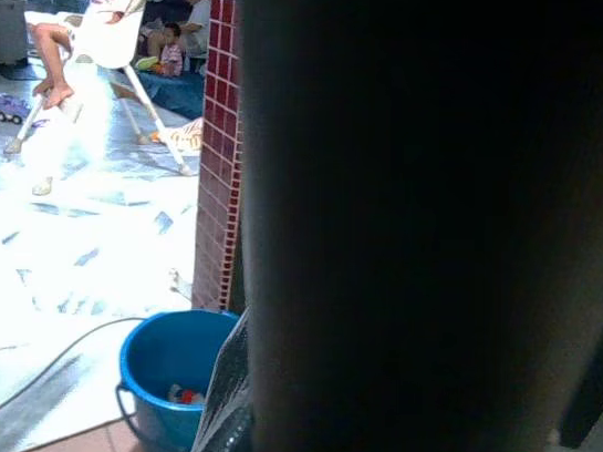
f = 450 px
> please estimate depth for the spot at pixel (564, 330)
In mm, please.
Roughly 65mm.
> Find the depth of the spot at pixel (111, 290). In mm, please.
Roughly 1334mm.
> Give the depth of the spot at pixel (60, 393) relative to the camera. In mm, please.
Roughly 995mm.
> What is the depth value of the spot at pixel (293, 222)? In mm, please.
Roughly 62mm.
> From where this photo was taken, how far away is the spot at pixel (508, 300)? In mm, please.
Roughly 60mm.
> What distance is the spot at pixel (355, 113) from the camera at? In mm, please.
Roughly 54mm.
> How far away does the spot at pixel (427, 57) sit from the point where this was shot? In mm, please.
Roughly 51mm.
